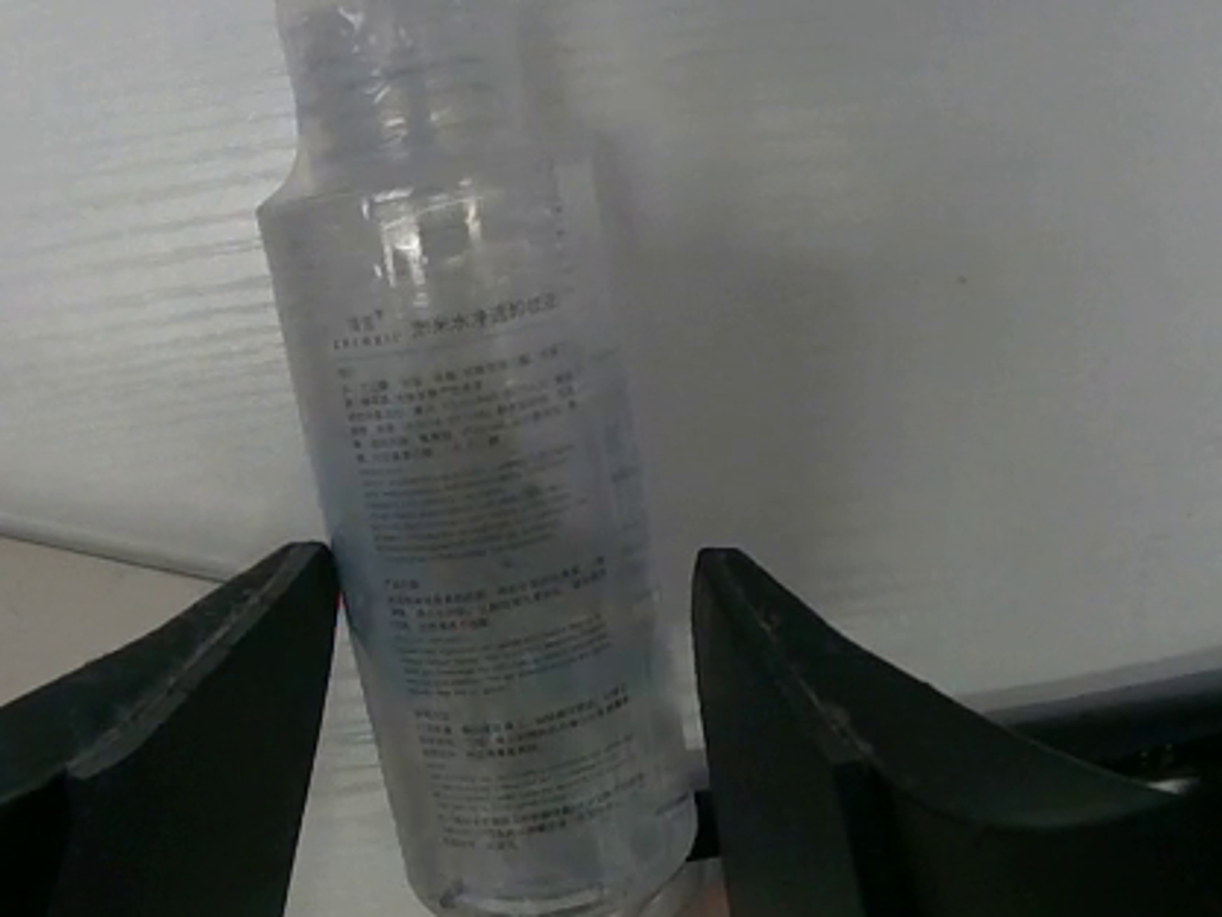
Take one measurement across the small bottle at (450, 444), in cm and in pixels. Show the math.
Real span ≈ 3.2 cm
Endpoints: (318, 475), (626, 404)
Span in pixels = sqrt((626 - 318)^2 + (475 - 404)^2) = 316 px
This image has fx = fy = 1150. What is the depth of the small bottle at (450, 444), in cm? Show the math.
Distance from the camera = focal length * real span / span in pixels = 1150 * 3.2 / 316 = 11.6 cm
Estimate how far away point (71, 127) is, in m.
0.158
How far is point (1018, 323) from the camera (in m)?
0.156
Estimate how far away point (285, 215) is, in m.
0.113
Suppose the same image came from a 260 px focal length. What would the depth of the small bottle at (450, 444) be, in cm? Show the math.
Distance from the camera = focal length * real span / span in pixels = 260 * 3.2 / 316 = 2.6 cm
